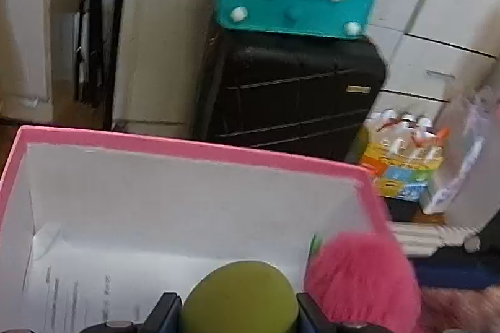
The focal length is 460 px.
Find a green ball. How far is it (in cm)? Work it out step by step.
Position in the image: (238, 316)
Endpoints: (181, 323), (294, 329)
Apparent size = √((294 - 181)² + (329 - 323)²) = 113 px
Physical size ≈ 3.3 cm
Depth = focal length × physical size / apparent size = 460 × 3.3 / 113 = 13.4 cm
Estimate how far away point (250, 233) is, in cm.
30.5
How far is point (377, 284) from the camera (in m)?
0.156
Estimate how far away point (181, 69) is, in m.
1.064
